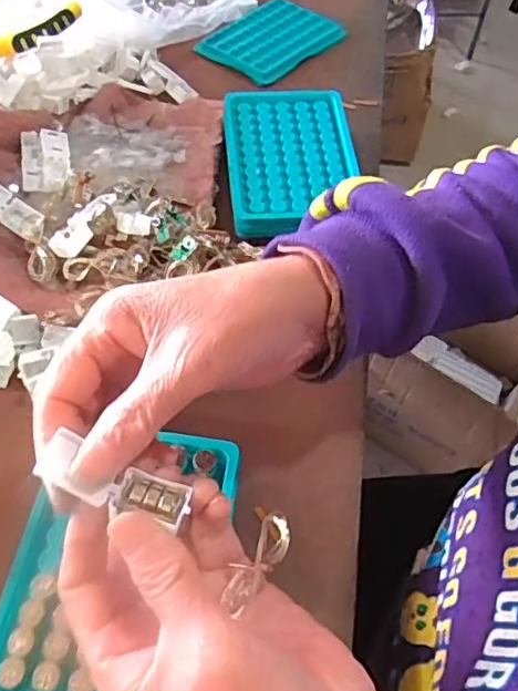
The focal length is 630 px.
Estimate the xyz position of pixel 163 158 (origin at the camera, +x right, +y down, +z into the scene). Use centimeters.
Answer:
(-7.7, -15.0, 48.8)

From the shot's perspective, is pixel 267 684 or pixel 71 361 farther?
pixel 71 361

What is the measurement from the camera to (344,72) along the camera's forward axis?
1.906 ft

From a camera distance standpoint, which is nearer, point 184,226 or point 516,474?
point 516,474

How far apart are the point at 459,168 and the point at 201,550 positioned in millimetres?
241

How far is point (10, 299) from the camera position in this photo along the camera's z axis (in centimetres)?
39.1

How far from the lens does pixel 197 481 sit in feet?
0.778

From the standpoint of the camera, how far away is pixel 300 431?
1.255ft

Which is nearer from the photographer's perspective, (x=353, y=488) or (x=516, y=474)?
(x=516, y=474)

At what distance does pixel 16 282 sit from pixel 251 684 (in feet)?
0.945

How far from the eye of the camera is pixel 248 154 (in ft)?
1.548

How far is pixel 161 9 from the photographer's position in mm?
558

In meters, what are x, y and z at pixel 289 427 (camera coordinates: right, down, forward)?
(0.018, 0.048, 0.382)

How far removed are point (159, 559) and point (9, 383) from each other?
213mm

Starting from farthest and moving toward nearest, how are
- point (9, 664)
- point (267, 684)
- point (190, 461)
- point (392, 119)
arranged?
point (392, 119) > point (190, 461) > point (9, 664) > point (267, 684)

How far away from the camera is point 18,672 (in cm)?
27.8

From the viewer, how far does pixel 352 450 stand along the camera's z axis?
0.382 meters

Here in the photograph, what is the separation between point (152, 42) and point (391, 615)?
1.589 feet

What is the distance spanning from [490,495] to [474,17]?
78.67 inches

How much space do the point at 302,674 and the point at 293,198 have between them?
32.1 cm

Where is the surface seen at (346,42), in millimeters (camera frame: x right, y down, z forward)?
(88, -304, 606)

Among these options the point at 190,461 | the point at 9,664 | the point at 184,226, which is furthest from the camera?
the point at 184,226

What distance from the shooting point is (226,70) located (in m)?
0.578
